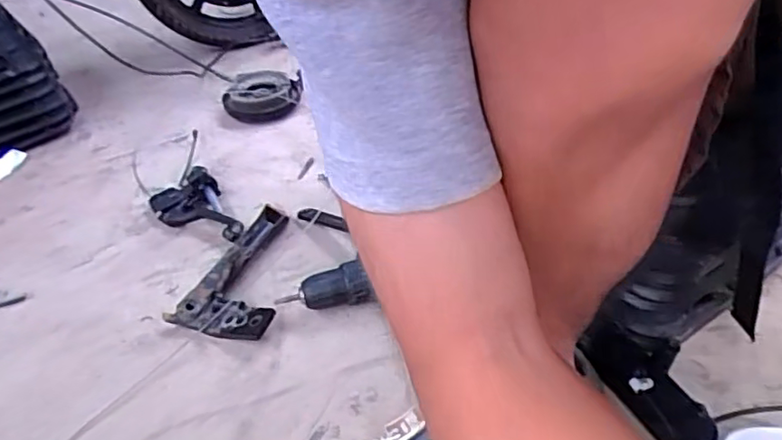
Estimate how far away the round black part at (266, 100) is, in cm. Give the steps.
Edges: (222, 97), (300, 97)
True size ≈ 13.0 cm
Size in pixels = 300 − 222 = 78 px
Focal length ≈ 600 px
Depth = focal length × true size / size in pixels = 600 × 13.0 / 78 = 100.0 cm
